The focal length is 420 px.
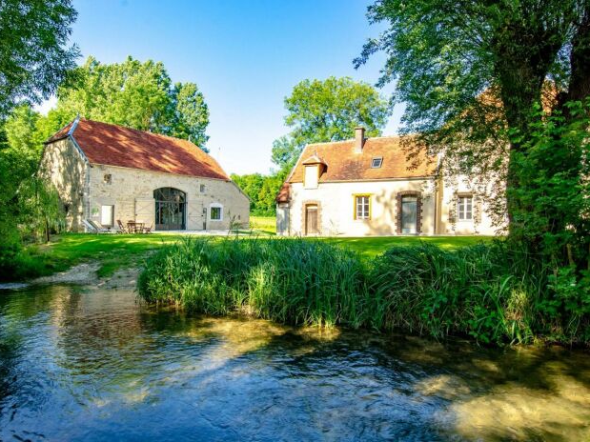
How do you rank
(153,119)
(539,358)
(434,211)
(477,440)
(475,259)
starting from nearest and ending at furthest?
1. (477,440)
2. (539,358)
3. (475,259)
4. (434,211)
5. (153,119)

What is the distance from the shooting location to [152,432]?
3.52 meters

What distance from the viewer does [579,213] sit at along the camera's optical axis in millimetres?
5582

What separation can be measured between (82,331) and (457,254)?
6067 millimetres

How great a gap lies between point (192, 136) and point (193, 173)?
1490cm

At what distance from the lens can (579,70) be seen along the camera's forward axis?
7.87m

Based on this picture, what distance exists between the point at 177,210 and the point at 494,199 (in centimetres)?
2310

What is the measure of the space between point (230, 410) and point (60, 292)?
723 cm

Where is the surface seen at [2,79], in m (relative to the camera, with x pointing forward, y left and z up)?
(9.01, 6.34, 3.06)

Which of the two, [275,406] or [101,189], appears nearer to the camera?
[275,406]

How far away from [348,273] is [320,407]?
3.28 meters

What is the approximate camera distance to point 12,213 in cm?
787

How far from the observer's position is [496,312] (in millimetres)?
6177

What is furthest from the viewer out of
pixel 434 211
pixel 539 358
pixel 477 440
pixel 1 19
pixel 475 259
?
pixel 434 211

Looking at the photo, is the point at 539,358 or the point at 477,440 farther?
the point at 539,358

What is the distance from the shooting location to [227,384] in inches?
179

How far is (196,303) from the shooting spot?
7899mm

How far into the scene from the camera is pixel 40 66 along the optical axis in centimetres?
992

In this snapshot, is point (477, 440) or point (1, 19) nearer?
point (477, 440)

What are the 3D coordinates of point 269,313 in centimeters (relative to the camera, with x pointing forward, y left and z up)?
(735, 45, -162)

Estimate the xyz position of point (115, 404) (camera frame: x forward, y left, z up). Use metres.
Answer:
(3.98, 1.70, -1.74)

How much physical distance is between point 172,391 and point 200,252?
4269 mm

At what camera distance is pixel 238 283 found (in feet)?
25.0
